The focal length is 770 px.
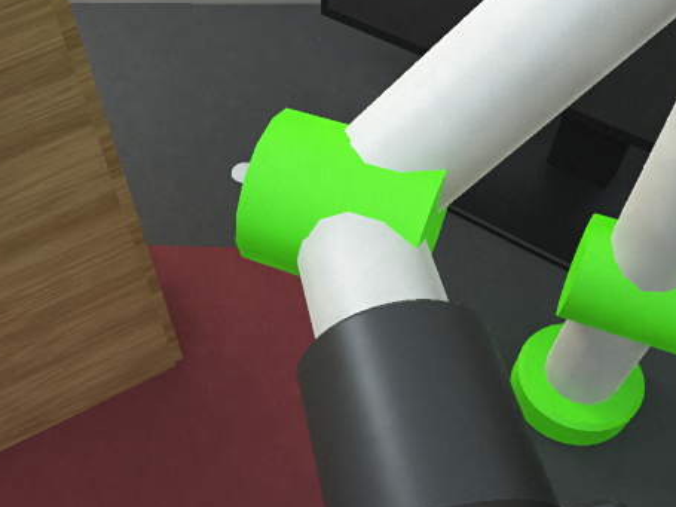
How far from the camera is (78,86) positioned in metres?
0.372

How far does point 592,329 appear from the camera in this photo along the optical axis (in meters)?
0.509

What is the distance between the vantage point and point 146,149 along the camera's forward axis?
75.9 cm

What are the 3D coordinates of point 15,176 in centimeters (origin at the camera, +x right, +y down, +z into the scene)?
(-16.9, -4.1, 38.9)

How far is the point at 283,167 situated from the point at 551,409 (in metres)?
0.351

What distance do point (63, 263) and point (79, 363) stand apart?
116 millimetres

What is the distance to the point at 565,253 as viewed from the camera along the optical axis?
0.682 m

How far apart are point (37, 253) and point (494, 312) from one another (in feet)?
1.236

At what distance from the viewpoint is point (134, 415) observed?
23.46 inches

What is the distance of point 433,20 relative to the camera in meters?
0.683

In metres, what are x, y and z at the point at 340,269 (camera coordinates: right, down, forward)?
(0.001, 0.006, 0.283)

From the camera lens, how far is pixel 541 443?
0.595 metres

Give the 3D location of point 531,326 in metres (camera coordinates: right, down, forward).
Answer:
(0.153, 0.059, 0.652)

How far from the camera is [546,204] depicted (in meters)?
0.711

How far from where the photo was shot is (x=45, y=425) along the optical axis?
58.3 cm
